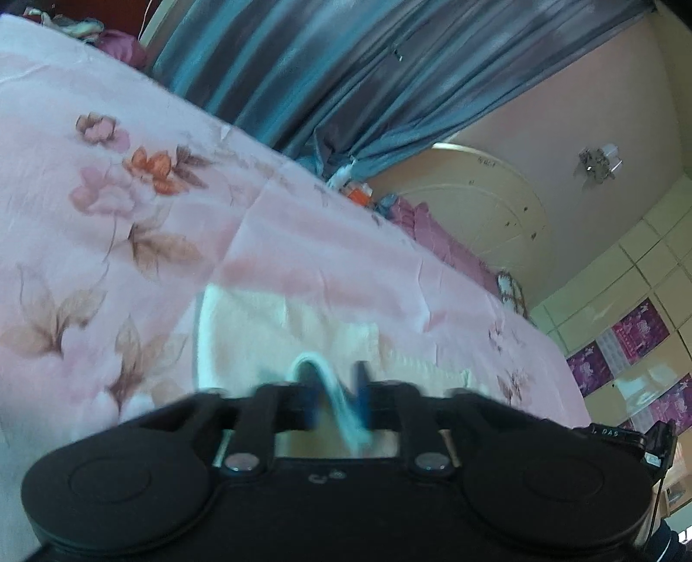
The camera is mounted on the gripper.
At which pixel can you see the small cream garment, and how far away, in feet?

(277, 329), 0.7 ft

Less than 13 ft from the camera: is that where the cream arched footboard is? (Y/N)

Y

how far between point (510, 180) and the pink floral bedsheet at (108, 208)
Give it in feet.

approx. 6.2 ft

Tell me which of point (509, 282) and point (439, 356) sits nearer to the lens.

point (439, 356)

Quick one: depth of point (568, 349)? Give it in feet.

approx. 7.2 ft

